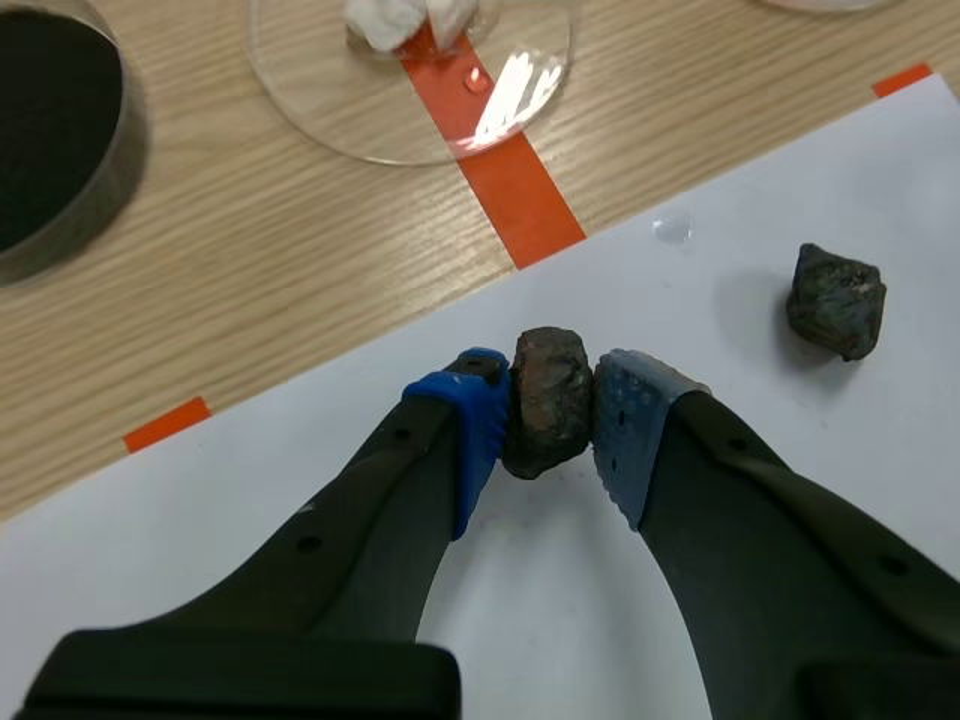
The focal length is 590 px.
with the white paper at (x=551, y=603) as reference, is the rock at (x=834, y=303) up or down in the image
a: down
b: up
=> b
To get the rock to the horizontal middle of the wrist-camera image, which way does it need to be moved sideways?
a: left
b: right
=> a
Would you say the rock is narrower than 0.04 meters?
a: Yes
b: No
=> a
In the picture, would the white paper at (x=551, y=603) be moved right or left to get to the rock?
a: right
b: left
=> a
